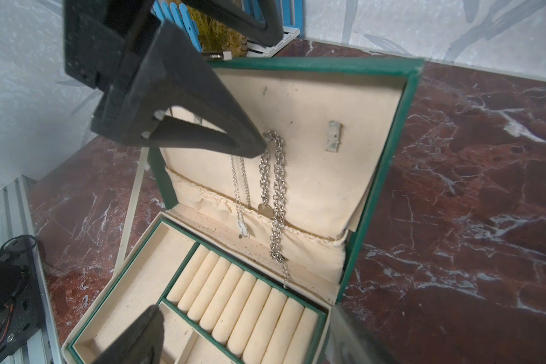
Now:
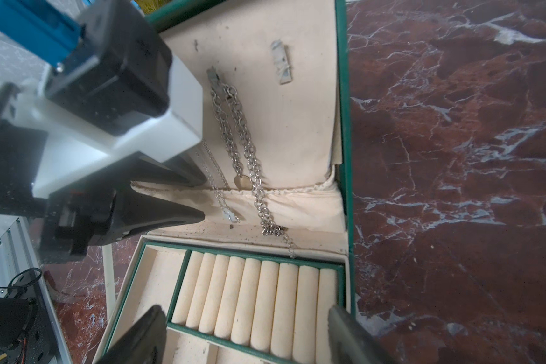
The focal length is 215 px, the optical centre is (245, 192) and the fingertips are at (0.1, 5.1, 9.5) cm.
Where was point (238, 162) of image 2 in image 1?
[266, 194]
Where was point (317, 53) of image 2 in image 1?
[365, 142]
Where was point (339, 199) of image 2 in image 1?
[342, 257]
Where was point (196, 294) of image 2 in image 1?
[193, 283]
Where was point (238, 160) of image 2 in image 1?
[267, 192]
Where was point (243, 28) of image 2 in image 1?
[310, 96]
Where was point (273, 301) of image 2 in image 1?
[257, 317]
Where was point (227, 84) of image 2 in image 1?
[280, 130]
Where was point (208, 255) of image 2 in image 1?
[213, 253]
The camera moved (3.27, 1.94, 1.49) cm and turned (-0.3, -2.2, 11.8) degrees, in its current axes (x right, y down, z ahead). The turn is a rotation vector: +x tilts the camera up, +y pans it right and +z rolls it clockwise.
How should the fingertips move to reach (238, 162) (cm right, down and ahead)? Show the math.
Same point in image 1: (266, 194)
Lens distortion: small
With the camera's turn undone = (266, 194) rotated by (0.3, 2.2, -11.8) degrees = (274, 188)
Shift in x = 274 - 238 = 36 px
Pixels from centre = 274 - 245 = 29 px
Depth = (focal length * move right - pixels from centre * move ahead) / shift = (215 * 3.27 - 29 * 1.49) / 36 = (703.05 - 43.21) / 36 = 659.84 / 36 = 18.3 cm
Right of the camera: about -0.6 cm
Down from the camera: about -2.4 cm
From the fingertips = (right, down, depth) - fingertips = (-0.6, -2.4, 18.3) - (0.1, 5.1, 9.5) = (-0.7, -7.5, 8.8) cm
Between the fingers? no
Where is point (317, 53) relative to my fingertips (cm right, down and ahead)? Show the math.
Same point in image 1: (365, 142)
Lens distortion: small, but non-square pixels can throw off triangulation
Depth: about 10.8 cm
Right of the camera: about 3.6 cm
Down from the camera: about -6.5 cm
From the fingertips = (right, down, depth) - fingertips = (3.6, -6.5, 10.8) - (0.1, 5.1, 9.5) = (3.5, -11.6, 1.3) cm
Between the fingers? no
